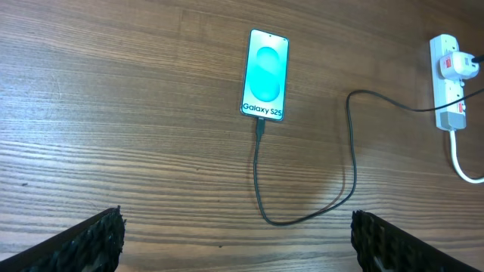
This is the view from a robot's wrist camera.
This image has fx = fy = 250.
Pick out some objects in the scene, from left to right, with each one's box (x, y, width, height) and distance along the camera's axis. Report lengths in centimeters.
1. smartphone: [240, 29, 49, 92], 39.1 cm
2. white power strip: [430, 34, 36, 97], 48.9 cm
3. white plug adapter: [439, 51, 40, 30], 47.2 cm

